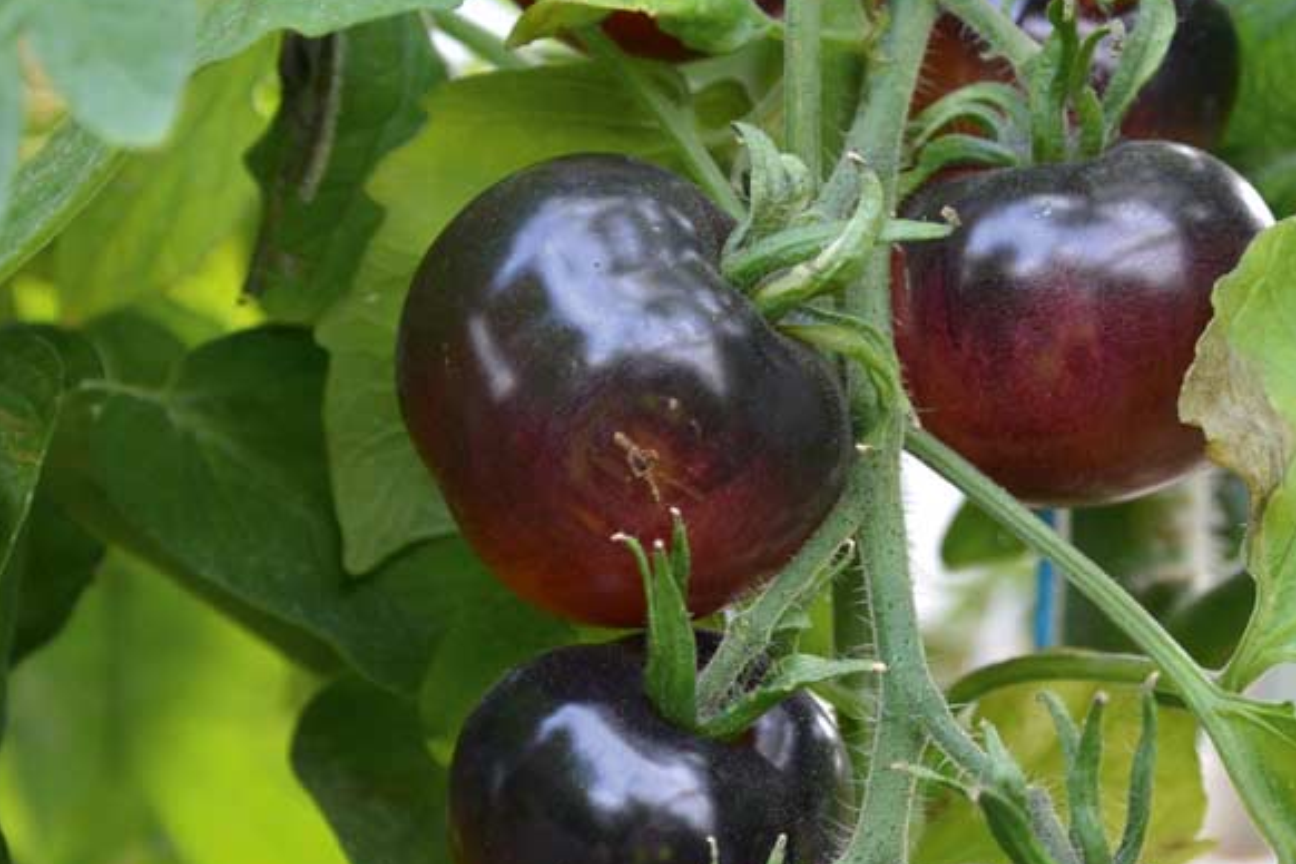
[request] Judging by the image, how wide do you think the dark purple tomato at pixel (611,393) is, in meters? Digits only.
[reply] 0.050
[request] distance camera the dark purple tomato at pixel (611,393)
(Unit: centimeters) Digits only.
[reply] 46.9
